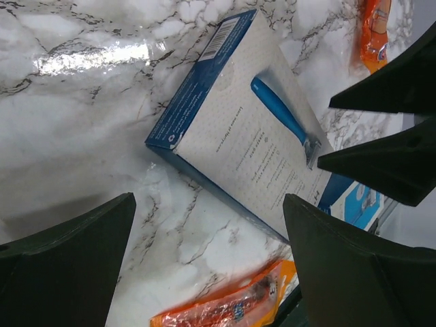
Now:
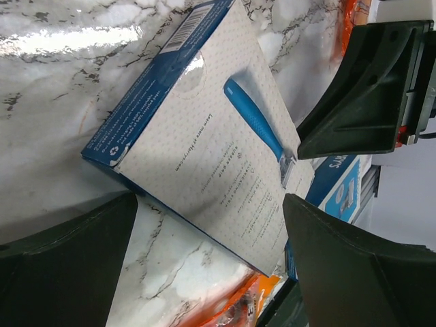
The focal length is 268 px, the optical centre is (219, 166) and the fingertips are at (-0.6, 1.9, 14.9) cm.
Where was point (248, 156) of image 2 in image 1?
[274, 140]
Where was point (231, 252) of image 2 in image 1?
[262, 222]
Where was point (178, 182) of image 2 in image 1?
[218, 161]
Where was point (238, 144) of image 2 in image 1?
[265, 130]
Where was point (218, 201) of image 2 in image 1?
[250, 178]
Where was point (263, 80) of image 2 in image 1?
[284, 76]
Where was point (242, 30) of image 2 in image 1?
[263, 36]
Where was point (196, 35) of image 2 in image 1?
[227, 45]
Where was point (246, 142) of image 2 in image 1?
[271, 129]
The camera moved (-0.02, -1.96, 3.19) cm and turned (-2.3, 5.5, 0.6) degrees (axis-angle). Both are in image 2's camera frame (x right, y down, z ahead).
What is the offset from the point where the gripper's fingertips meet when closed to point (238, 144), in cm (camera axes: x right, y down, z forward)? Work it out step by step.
In image 1: (265, 130)
Lens distortion: small
Without the rotation = (265, 130) rotated by (2.3, -5.5, -0.6) degrees = (239, 119)
Parallax in y = 119 - 144 = -25 px
Pixels from centre = 119 - 166 = -47 px
Depth = (focal length · move down - pixels from centre · move ahead) / parallax = (268 · (-1.96) - (-47) · 3.19) / (-25) = (-525.28 - (-149.93)) / (-25) = -375.35 / (-25) = 15.0 cm
Right of the camera = (x - centre x) · depth / focal length = (238 - 219) · 15.0 / 268 = 1.1 cm
Down from the camera = (y - centre y) · depth / focal length = (144 - 166) · 15.0 / 268 = -1.2 cm
Offset = (right, down, depth) - fingertips = (1.1, -1.2, 15.0) - (-0.6, 1.9, 14.9) = (1.7, -3.1, 0.1) cm
Would closing now pinch that exact spot? no
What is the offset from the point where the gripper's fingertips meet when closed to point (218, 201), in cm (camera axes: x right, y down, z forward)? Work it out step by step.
In image 1: (250, 178)
Lens distortion: small
Without the rotation = (250, 178) rotated by (2.3, -5.5, -0.6) degrees = (224, 167)
Parallax in y = 167 - 201 = -34 px
Pixels from centre = 167 - 166 = 1 px
Depth = (focal length · move down - pixels from centre · move ahead) / parallax = (268 · (-1.96) - 1 · 3.19) / (-34) = (-525.28 - 3.19) / (-34) = -528.47 / (-34) = 15.5 cm
Right of the camera = (x - centre x) · depth / focal length = (218 - 219) · 15.5 / 268 = -0.1 cm
Down from the camera = (y - centre y) · depth / focal length = (201 - 166) · 15.5 / 268 = 2.0 cm
Offset = (right, down, depth) - fingertips = (-0.1, 2.0, 15.5) - (-0.6, 1.9, 14.9) = (0.5, 0.1, 0.6) cm
Would closing now pinch that exact spot? yes
